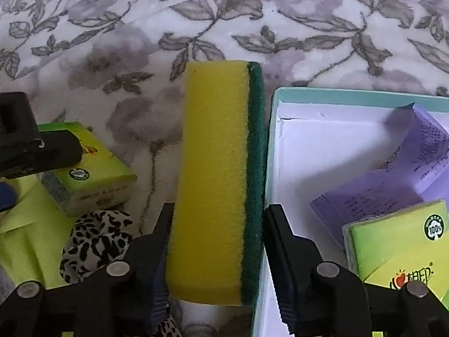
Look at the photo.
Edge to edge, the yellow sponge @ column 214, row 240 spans 2.7 cm.
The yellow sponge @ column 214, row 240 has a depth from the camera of 8.6 cm.
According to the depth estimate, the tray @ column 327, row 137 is 17.6 cm from the camera.
